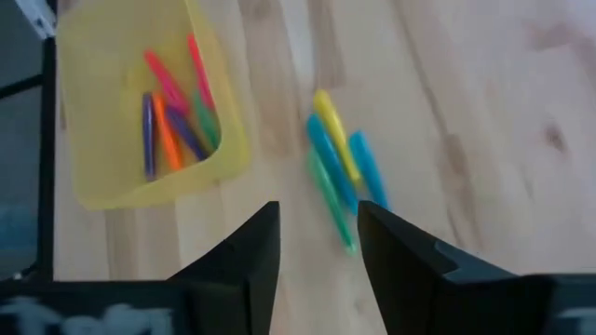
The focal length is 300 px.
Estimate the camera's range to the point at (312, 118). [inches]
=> Looks like 10.0 inches.
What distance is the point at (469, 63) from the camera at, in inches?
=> Around 9.3 inches.
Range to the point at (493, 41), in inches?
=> That's 9.3 inches.
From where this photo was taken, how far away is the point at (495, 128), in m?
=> I'd say 0.222 meters.
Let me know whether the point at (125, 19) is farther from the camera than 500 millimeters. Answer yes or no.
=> No.
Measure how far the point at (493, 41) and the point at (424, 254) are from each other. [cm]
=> It comes to 24.0 centimeters.
